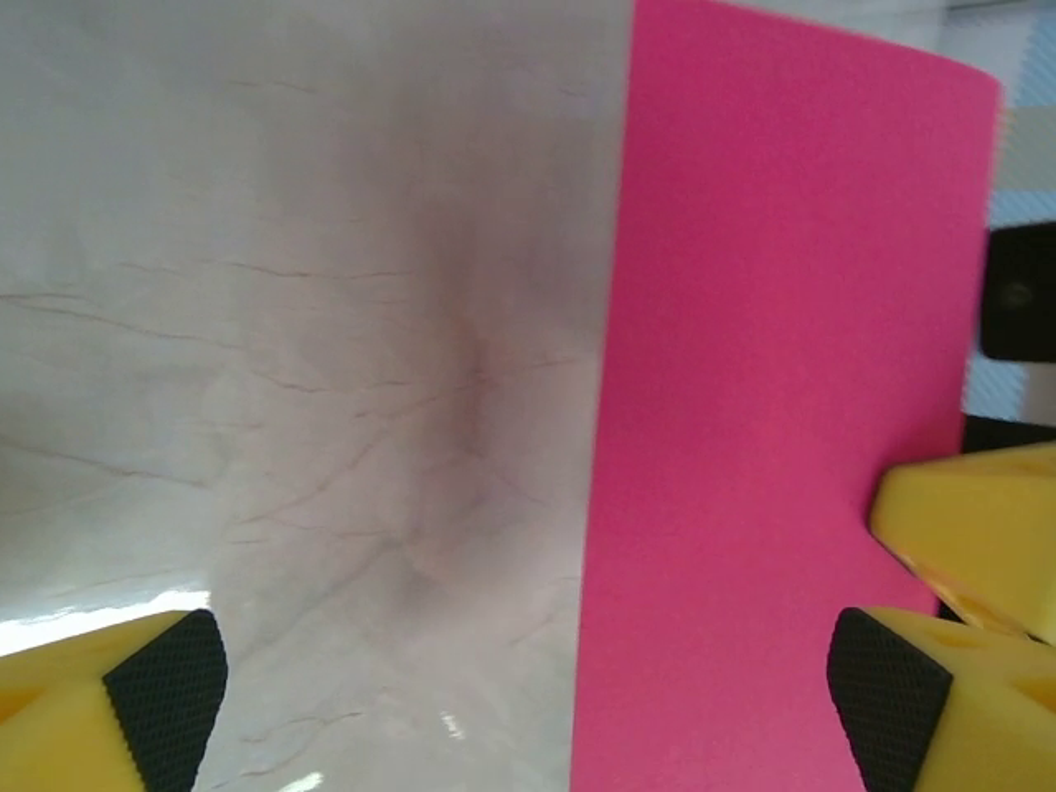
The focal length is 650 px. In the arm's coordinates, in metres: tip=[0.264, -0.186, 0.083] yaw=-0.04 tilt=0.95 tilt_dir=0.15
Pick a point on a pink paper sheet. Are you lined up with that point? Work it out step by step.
Pink paper sheet: at (809, 164)
Where the gripper would land, going straight down: (252, 514)
Gap right in the picture: about 0.079 m
Gap up in the picture: about 0.067 m
Picture right, in the arm's axes = (cos(yaw), sin(yaw)) = (cos(-0.04), sin(-0.04)) = (0.999, -0.040)
Picture up, in the arm's axes = (-sin(yaw), cos(yaw)) = (0.040, 0.999)
Move = gap right * picture right + gap up * picture up = 0.079 * (0.999, -0.040) + 0.067 * (0.040, 0.999) = (0.082, 0.064) m
Goal = tip + move = (0.264, -0.186) + (0.082, 0.064) = (0.346, -0.122) m
Length of the move = sqrt(0.082^2 + 0.064^2) = 0.104 m
Lined up (within 0.02 m)? 0.104 >= 0.02, so no
